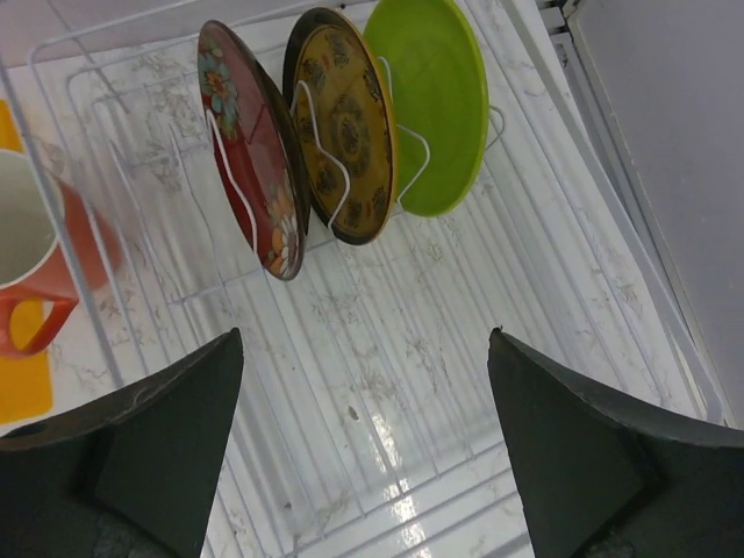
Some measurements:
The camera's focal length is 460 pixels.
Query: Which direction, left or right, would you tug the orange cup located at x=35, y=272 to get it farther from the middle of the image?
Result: left
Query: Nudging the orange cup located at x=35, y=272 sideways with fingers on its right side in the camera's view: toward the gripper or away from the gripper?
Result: away from the gripper
